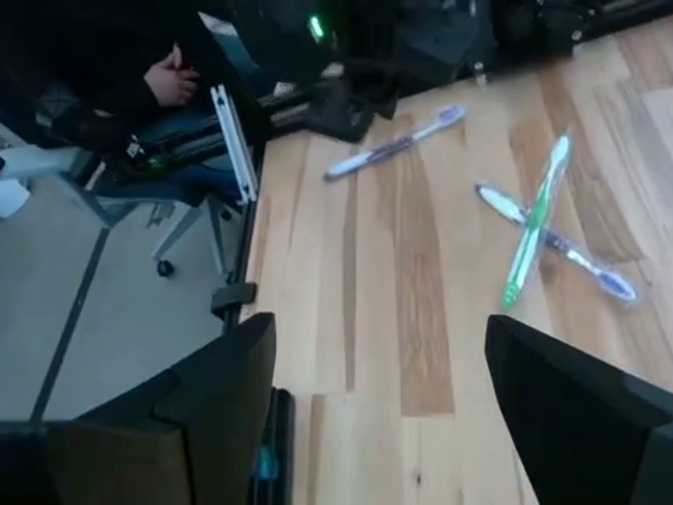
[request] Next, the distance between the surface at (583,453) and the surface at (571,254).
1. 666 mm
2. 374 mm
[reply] 2.
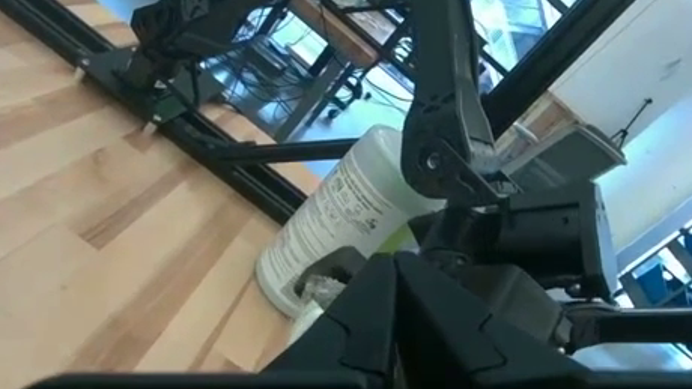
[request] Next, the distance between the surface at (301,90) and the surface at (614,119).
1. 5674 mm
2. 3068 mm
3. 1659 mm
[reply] 2.
